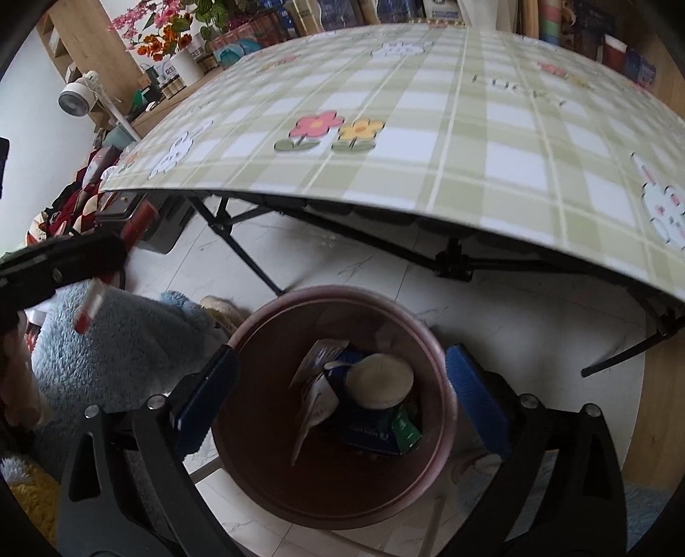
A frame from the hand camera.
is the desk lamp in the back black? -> no, it's white
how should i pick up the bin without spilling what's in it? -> grip it firmly by the rim and keep it upright as you lift.
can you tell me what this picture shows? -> a gripper is reaching toward a round pinkish-brown bin with some trash in it, on a tiled floor beside a table with a green and white checked top.
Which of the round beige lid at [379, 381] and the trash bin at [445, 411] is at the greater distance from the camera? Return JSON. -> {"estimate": "round beige lid"}
